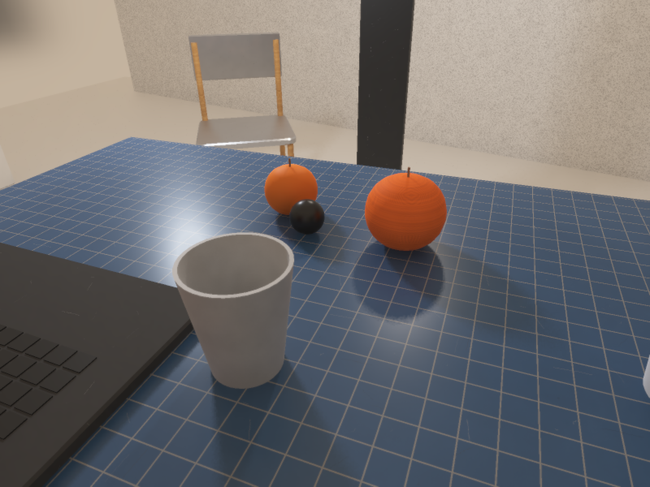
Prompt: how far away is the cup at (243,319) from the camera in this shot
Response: 27.7 centimeters from the camera.

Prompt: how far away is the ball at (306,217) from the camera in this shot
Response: Roughly 48.5 centimeters from the viewpoint.

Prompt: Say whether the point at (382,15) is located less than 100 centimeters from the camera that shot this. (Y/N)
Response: N

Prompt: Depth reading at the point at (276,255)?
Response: Its depth is about 32.4 centimeters.

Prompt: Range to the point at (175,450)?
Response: Around 27.8 centimeters.

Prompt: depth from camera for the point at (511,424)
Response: Depth: 29.2 centimeters.

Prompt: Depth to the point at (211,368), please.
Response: Depth: 32.0 centimeters.

